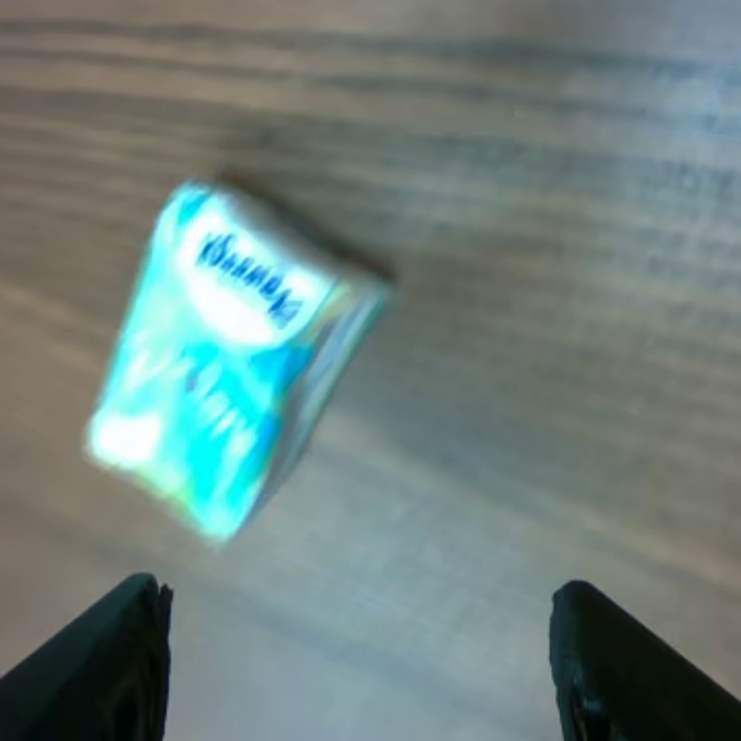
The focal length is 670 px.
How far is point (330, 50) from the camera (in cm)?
15.7
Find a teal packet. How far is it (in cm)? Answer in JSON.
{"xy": [252, 311], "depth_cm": 14.8}
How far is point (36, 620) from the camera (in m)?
0.241
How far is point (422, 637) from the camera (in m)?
0.202
